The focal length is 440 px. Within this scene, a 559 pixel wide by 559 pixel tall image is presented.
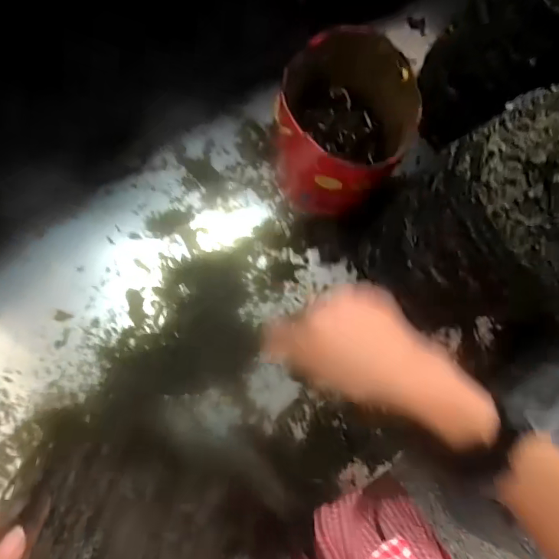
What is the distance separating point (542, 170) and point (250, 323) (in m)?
0.394

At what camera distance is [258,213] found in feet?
2.124

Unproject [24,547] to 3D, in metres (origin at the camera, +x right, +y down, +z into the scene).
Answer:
(-0.170, 0.179, 0.295)

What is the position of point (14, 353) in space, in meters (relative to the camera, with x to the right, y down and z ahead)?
(-0.351, 0.098, 0.588)

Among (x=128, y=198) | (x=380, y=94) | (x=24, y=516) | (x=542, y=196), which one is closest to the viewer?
(x=24, y=516)

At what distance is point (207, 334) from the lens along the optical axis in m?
0.617

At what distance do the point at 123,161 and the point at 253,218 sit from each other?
20.1 cm

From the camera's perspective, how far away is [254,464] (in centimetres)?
59.1

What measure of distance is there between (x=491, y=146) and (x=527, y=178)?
1.60 inches

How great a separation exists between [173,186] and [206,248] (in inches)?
4.11

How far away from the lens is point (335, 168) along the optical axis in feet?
1.705

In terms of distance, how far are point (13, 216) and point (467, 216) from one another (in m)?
0.547

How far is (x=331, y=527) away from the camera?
0.463 metres

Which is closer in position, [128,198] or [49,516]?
[49,516]

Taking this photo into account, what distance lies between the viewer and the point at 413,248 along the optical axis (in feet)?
1.651

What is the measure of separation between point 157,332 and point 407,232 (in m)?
0.353

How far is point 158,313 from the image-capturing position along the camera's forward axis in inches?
24.09

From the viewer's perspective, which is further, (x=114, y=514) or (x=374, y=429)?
(x=374, y=429)

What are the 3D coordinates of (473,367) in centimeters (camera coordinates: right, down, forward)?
(27.5, 12.5, 62.8)

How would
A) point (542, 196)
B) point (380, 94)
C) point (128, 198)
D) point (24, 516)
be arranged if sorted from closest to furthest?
point (24, 516), point (542, 196), point (380, 94), point (128, 198)

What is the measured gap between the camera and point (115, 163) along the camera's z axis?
62.2cm

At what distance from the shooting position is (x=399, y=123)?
0.569 m

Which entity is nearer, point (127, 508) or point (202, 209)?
point (127, 508)
